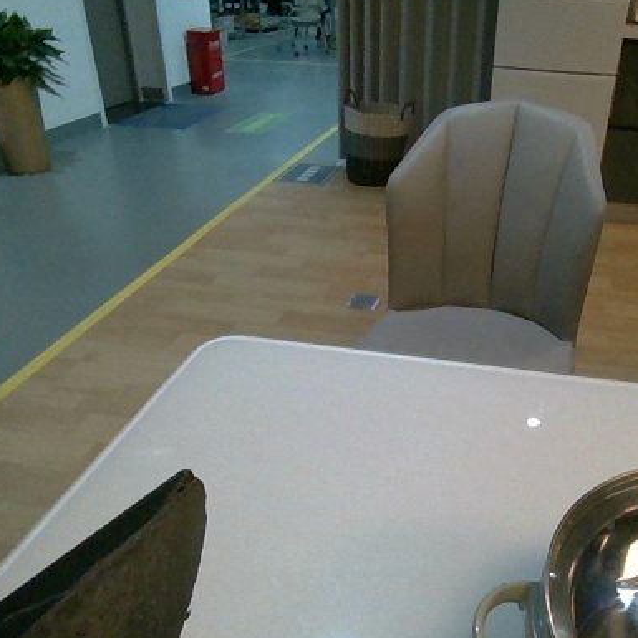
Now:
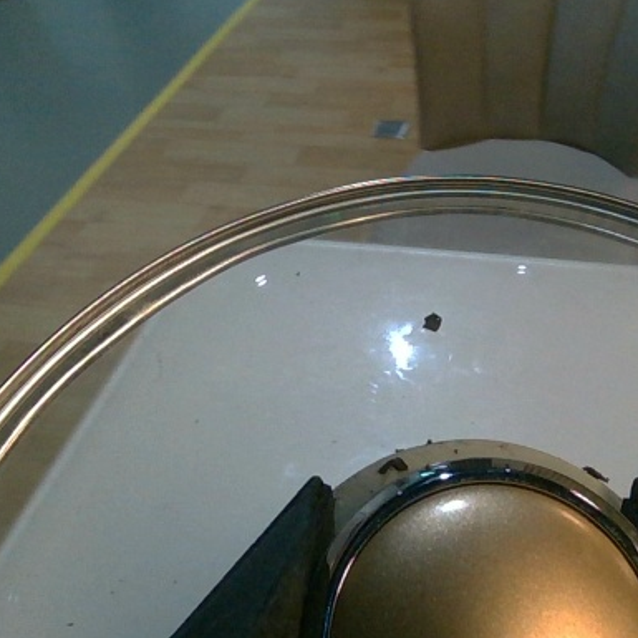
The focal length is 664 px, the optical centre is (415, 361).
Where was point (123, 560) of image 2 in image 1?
hidden
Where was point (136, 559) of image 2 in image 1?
hidden
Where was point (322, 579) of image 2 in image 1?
on the gripper
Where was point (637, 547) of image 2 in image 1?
on the gripper
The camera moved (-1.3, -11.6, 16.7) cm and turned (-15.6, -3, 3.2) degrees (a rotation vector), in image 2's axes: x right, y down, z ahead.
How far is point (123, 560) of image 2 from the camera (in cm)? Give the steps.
Same point in image 1: hidden, so can't triangulate
Depth ≈ 42.9 cm
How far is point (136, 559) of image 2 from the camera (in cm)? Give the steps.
Same point in image 1: hidden, so can't triangulate
Depth ≈ 42.9 cm
